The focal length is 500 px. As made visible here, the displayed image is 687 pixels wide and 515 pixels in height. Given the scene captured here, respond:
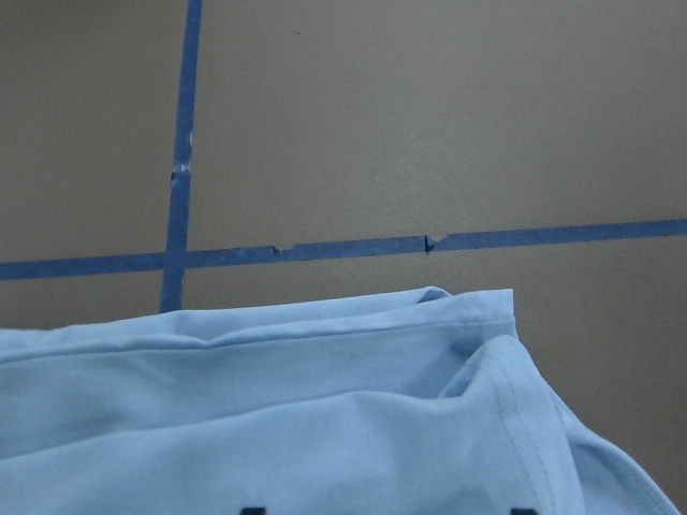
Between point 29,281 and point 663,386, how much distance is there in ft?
0.95

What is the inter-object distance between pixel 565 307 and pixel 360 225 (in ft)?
0.35

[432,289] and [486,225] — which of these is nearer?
[432,289]

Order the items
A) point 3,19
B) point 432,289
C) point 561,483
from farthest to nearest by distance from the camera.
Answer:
point 3,19
point 432,289
point 561,483

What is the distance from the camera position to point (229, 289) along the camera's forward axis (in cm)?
23.5

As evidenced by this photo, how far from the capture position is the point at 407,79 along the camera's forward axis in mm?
329

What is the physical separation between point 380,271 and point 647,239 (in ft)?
0.48

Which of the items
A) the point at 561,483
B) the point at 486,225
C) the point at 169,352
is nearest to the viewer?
the point at 561,483

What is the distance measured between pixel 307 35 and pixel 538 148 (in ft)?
0.58

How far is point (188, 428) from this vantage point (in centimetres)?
19.1

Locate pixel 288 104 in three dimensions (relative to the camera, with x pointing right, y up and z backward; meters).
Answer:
(-0.035, 0.094, -0.309)

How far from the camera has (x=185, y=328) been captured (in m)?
0.21

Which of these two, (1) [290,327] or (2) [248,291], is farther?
(2) [248,291]

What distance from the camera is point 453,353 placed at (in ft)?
0.68

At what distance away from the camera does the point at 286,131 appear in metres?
0.30

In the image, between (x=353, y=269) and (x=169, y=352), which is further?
(x=353, y=269)

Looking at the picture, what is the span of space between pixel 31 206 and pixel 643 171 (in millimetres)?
340

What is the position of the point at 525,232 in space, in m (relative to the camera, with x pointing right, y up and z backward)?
(0.095, 0.012, -0.262)

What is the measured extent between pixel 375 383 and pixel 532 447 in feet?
0.21

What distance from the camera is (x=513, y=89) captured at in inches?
12.93

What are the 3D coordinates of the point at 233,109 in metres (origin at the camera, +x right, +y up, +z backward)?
(-0.068, 0.090, -0.304)

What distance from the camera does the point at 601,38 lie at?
368mm

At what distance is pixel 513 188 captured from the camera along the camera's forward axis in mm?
279
